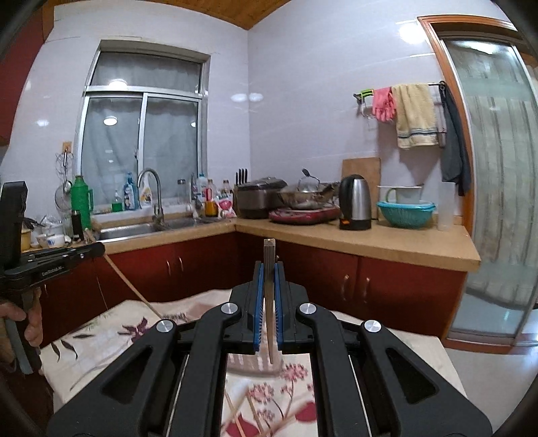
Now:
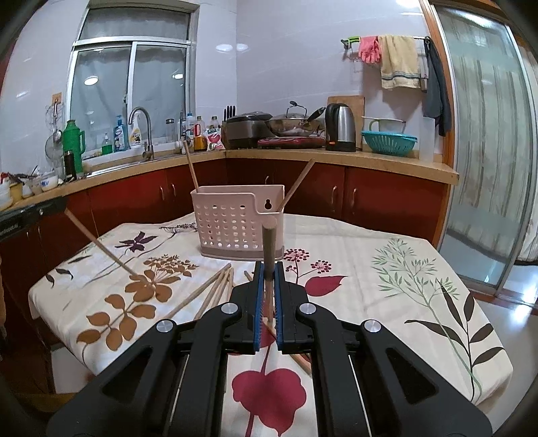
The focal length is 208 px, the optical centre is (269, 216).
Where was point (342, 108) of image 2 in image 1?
[357, 181]
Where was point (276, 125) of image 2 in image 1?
[288, 197]
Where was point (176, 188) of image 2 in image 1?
[184, 263]
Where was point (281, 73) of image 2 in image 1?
[293, 133]
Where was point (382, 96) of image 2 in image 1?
[398, 156]
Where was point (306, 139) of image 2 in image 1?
[319, 213]
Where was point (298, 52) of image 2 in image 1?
[310, 108]
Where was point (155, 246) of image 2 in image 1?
hidden
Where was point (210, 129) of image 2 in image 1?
[222, 195]
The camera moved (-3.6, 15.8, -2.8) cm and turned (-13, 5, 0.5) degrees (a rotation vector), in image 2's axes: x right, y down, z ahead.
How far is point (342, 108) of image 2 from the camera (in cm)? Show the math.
Match in image 1: (357, 181)
Lens distortion: too large to triangulate
Estimated depth ≈ 79.5 cm
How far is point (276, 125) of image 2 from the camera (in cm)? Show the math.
Match in image 1: (288, 197)
Lens distortion: too large to triangulate
Estimated depth ≈ 107.8 cm
